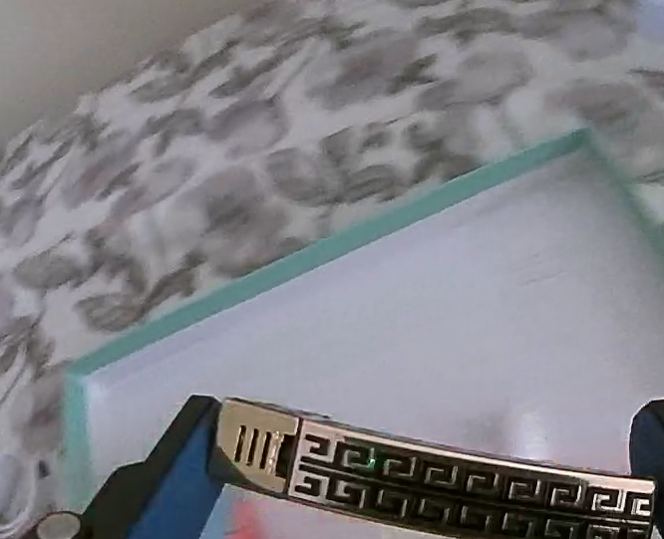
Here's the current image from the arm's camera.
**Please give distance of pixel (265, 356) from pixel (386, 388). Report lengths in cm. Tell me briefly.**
About 6.5 cm.

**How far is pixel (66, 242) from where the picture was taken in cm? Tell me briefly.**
It's roughly 38.7 cm from the lens.

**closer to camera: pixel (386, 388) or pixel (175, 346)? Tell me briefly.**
It looks like pixel (386, 388) is nearer.

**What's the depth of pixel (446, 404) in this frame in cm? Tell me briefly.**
Looks like 25.0 cm.

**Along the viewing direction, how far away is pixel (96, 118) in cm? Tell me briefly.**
Roughly 47.1 cm from the viewpoint.

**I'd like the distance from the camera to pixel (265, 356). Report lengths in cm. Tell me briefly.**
Approximately 29.6 cm.

